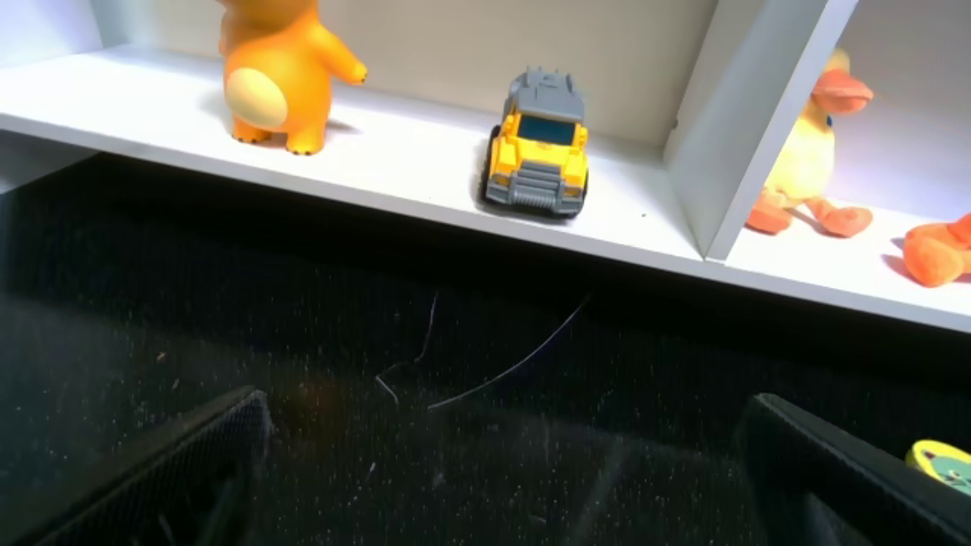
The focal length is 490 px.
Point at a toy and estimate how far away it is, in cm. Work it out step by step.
Position in the image: (284, 53)
Edge pixels: (225, 77), (366, 77)
Size in pixels = 366 − 225 = 141 px
Actual size ≈ 8.4 cm
Depth = focal length × actual size / size in pixels = 490 × 8.4 / 141 = 29.2 cm
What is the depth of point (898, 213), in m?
0.39
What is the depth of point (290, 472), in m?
0.24
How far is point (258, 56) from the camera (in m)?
0.29
